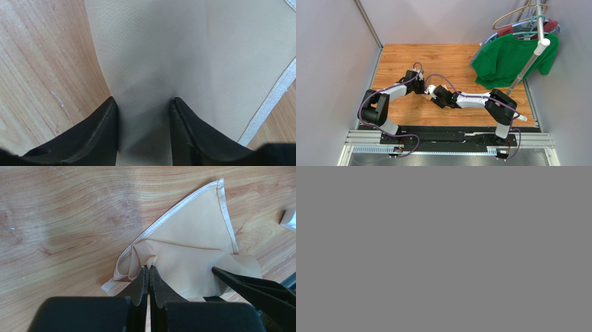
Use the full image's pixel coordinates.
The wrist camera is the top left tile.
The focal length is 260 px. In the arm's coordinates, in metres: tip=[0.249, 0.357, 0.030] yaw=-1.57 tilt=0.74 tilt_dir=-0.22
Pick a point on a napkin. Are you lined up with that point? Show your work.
Napkin: at (179, 8)
Spot straight below the gripper: (142, 103)
Offset right in the image ≈ 0.022 m
Offset up in the image ≈ 0.054 m
Image right, in the arm's axes = (cos(yaw), sin(yaw)) = (cos(-1.57), sin(-1.57)) = (0.001, -1.000)
Image up, in the arm's axes = (-sin(yaw), cos(yaw)) = (1.000, 0.001)
Move = offset right × image right + offset up × image up = 0.022 × (0.001, -1.000) + 0.054 × (1.000, 0.001) = (0.054, -0.022) m
Target = tip + move = (0.249, 0.357) + (0.054, -0.022) = (0.303, 0.335) m
Length of the move = √(0.054² + (-0.022)²) = 0.058 m
Lined up (within 0.02 m)? 0.058 ≥ 0.02, so no
